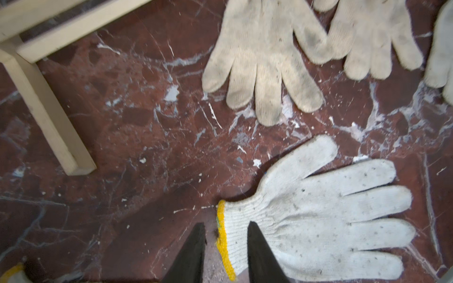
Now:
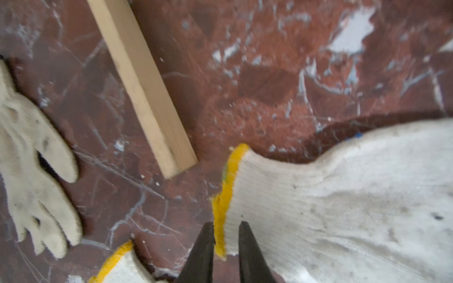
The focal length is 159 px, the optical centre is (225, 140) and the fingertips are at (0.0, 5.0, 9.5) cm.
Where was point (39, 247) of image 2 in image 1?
out of view
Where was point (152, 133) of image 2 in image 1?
[58, 147]
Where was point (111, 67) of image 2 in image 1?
[19, 112]
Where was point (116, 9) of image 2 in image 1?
[32, 77]
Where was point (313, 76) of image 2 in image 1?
[159, 111]
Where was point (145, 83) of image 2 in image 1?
[54, 118]
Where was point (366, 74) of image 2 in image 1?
[180, 109]
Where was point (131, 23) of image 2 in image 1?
[43, 84]
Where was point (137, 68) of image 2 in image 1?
[48, 109]
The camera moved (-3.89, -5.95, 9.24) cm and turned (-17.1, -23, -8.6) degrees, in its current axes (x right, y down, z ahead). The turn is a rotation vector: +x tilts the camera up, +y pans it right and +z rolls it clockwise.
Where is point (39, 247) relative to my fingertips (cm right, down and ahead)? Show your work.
In image 1: out of view, so can't triangulate
Estimated depth ≈ 19.0 cm
Right of the camera ≈ -22.3 cm
Down from the camera ≈ 12.0 cm
From the fingertips = (right, down, depth) - fingertips = (-22.3, 12.0, 19.0) - (0.0, 5.0, 9.5) = (-22.3, 7.0, 9.5) cm
Between the fingers? no
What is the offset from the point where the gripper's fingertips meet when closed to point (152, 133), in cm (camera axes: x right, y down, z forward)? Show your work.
In image 1: (58, 147)
Lens distortion: small
Corrected for the turn = (58, 147) rotated by (17.1, 23, 8.6) degrees = (156, 87)
Shift in y = 87 - 133 = -46 px
Pixels from centre = 87 - 140 = -53 px
Depth = (focal length * move down - pixels from centre * move ahead) / shift = (159 * (-5.95) - (-53) * 9.24) / (-46) = (-946.05 - (-489.72)) / (-46) = -456.33 / (-46) = 9.9 cm
Right of the camera = (x - centre x) * depth / focal length = (152 - 225) * 9.9 / 159 = -4.5 cm
Down from the camera = (y - centre y) * depth / focal length = (133 - 140) * 9.9 / 159 = -0.4 cm
From the fingertips = (right, down, depth) - fingertips = (-4.5, -0.4, 9.9) - (0.0, 5.0, 9.5) = (-4.5, -5.4, 0.4) cm
Between the fingers? no
